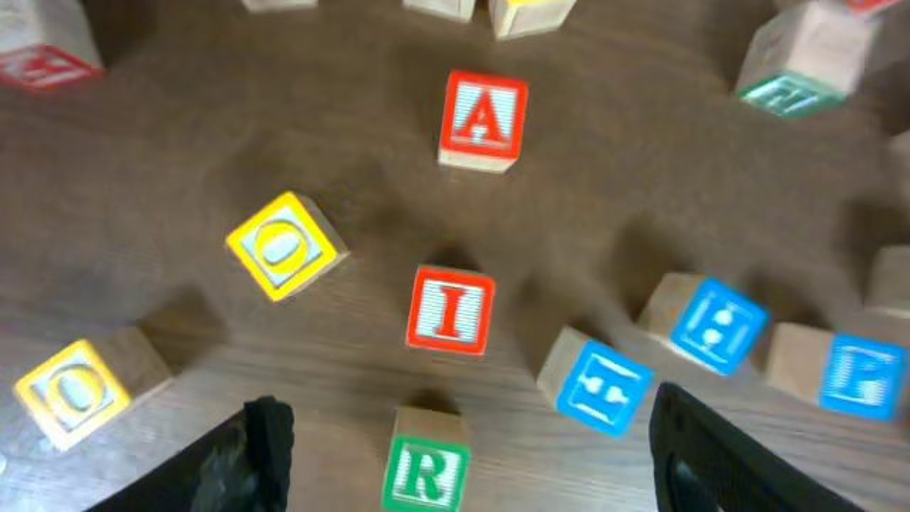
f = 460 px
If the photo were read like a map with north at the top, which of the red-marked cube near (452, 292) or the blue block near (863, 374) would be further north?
the red-marked cube

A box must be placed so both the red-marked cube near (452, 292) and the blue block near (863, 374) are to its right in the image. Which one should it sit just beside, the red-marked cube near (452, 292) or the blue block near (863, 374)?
the red-marked cube

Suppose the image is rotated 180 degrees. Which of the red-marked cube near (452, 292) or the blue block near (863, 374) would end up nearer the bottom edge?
the red-marked cube

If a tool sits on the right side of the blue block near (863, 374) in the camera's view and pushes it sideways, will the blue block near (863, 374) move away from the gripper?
no

